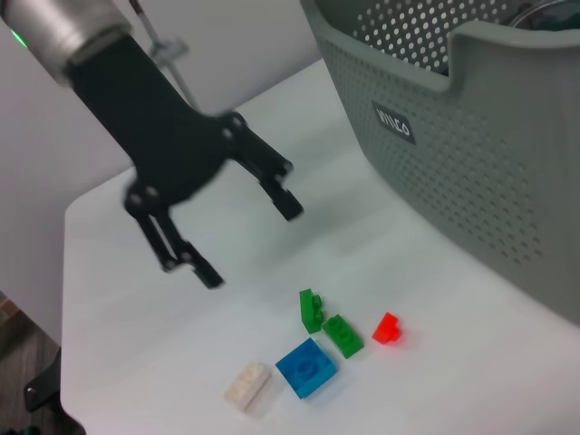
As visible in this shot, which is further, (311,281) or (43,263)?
(43,263)

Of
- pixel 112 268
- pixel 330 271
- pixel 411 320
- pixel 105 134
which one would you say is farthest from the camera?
pixel 105 134

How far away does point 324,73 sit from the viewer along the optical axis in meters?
0.75

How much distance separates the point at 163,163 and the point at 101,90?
5.6cm

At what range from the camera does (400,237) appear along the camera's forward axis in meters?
0.45

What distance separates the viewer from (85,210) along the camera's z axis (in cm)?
73.4

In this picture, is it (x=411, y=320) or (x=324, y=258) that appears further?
(x=324, y=258)

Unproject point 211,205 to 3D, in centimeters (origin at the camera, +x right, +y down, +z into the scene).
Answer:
(-9.3, -1.7, 60.9)

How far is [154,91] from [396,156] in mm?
185

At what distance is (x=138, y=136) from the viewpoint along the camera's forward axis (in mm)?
334

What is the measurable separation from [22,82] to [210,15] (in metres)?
0.25

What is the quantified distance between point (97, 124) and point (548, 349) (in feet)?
2.02

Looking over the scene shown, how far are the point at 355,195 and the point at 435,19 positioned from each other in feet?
0.63

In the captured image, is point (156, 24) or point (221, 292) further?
point (156, 24)

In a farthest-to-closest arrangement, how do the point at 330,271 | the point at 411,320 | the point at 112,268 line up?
1. the point at 112,268
2. the point at 330,271
3. the point at 411,320

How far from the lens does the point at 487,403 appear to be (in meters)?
0.32

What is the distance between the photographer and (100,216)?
704 millimetres

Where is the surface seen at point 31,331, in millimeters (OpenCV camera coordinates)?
(-906, 379, 1900)

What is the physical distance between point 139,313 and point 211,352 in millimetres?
114

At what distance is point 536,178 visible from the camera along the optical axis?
0.26 m

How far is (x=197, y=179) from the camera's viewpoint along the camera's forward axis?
0.34 meters

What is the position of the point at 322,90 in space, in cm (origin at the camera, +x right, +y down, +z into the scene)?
(3.4, -16.9, 71.2)

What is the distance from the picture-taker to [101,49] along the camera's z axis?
32.9 centimetres
